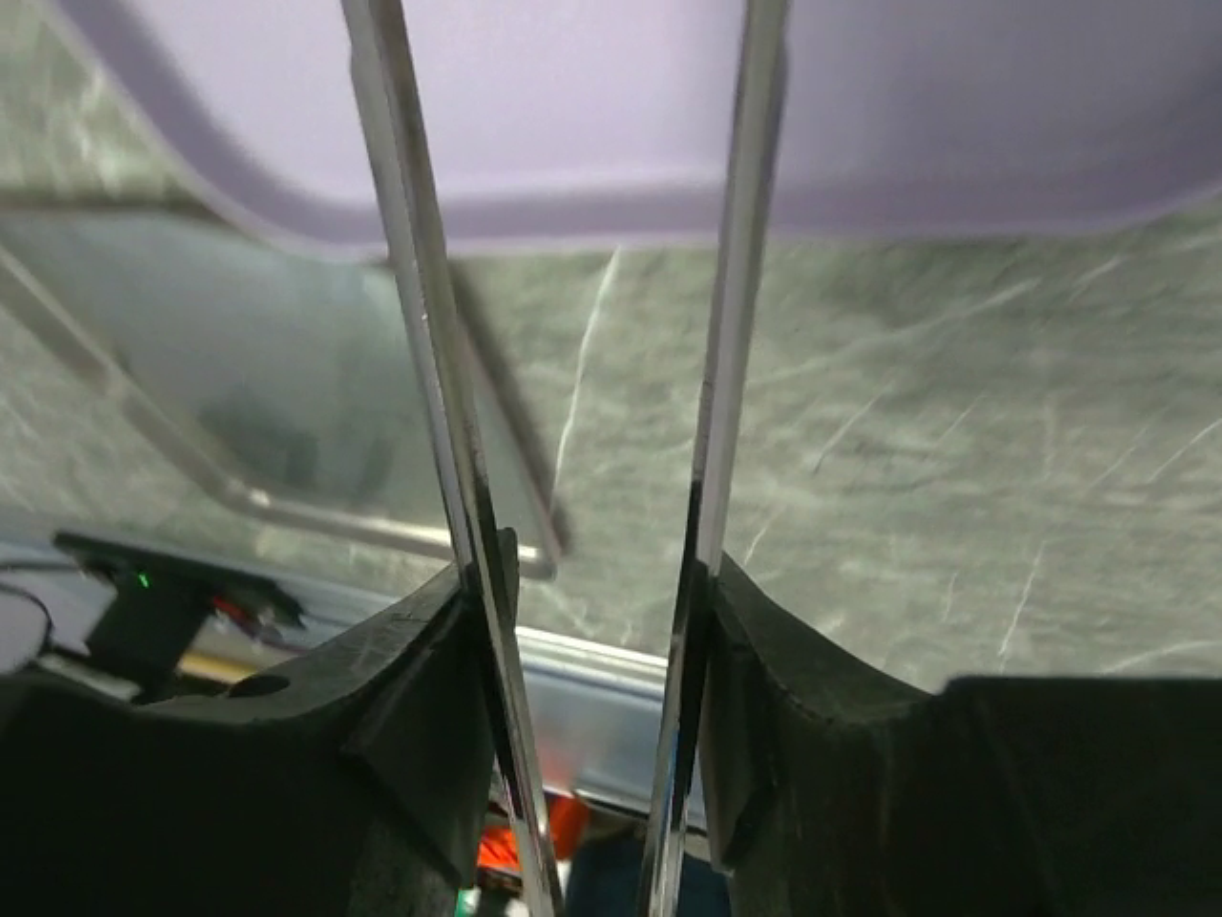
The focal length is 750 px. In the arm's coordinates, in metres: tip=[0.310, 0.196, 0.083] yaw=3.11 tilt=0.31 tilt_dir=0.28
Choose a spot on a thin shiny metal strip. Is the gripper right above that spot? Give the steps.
Thin shiny metal strip: at (760, 65)
Going straight down, the gripper lands at: (686, 308)
Error right in the picture ≈ 0.015 m
Error up in the picture ≈ 0.086 m
Picture right, in the arm's axes = (cos(yaw), sin(yaw)) = (cos(3.11), sin(3.11)) = (-1.000, 0.032)
Picture up, in the arm's axes = (-sin(yaw), cos(yaw)) = (-0.032, -1.000)
Move = error right × picture right + error up × picture up = 0.015 × (-1.000, 0.032) + 0.086 × (-0.032, -1.000) = (-0.018, -0.086) m
Target = tip + move = (0.310, 0.196) + (-0.018, -0.086) = (0.292, 0.110) m
Distance to move = √((-0.018)² + (-0.086)²) = 0.088 m
Lined up (within 0.02 m)? 0.088 ≥ 0.02, so no
